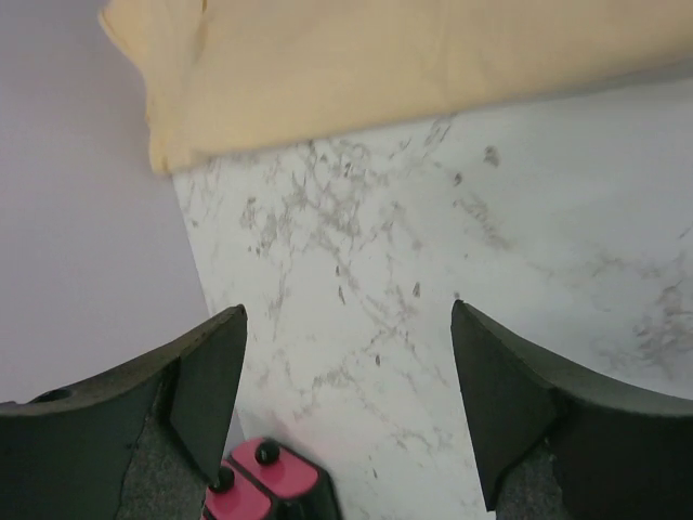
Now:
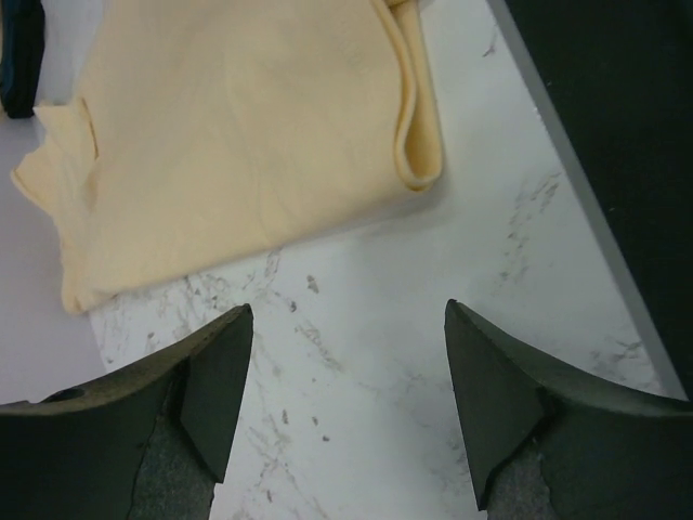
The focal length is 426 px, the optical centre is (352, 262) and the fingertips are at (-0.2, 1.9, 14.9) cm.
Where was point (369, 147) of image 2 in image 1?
out of view
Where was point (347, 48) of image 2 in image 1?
out of view
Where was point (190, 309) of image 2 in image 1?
[310, 176]
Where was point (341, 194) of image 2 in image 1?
[601, 47]
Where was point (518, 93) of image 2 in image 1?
out of view
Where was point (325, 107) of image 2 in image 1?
out of view
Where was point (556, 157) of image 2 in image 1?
out of view
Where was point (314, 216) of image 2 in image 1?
[534, 76]
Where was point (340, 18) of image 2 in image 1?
out of view
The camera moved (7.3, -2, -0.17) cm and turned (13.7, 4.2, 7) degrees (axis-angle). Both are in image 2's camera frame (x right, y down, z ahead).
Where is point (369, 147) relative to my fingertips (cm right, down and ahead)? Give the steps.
Same point in image 1: out of view, so can't triangulate
Estimated depth ≈ 16.4 cm
Right of the camera = (x − centre x) × depth ÷ focal length = (369 − 352) × 16.4 ÷ 426 = 0.7 cm
Down from the camera = (y − centre y) × depth ÷ focal length = (147 − 262) × 16.4 ÷ 426 = -4.4 cm
From the fingertips = (right, down, depth) − fingertips = (0.7, -4.4, 16.4) − (-0.2, 1.9, 14.9) = (0.9, -6.3, 1.5) cm
Would the fingertips close on that exact spot? no
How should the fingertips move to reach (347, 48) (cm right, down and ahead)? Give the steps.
Same point in image 1: out of view, so can't triangulate
Estimated depth ≈ 16.9 cm
Right of the camera = (x − centre x) × depth ÷ focal length = (347 − 352) × 16.9 ÷ 426 = -0.2 cm
Down from the camera = (y − centre y) × depth ÷ focal length = (48 − 262) × 16.9 ÷ 426 = -8.5 cm
From the fingertips = (right, down, depth) − fingertips = (-0.2, -8.5, 16.9) − (-0.2, 1.9, 14.9) = (0.0, -10.4, 2.0) cm
Would the fingertips close on that exact spot? no
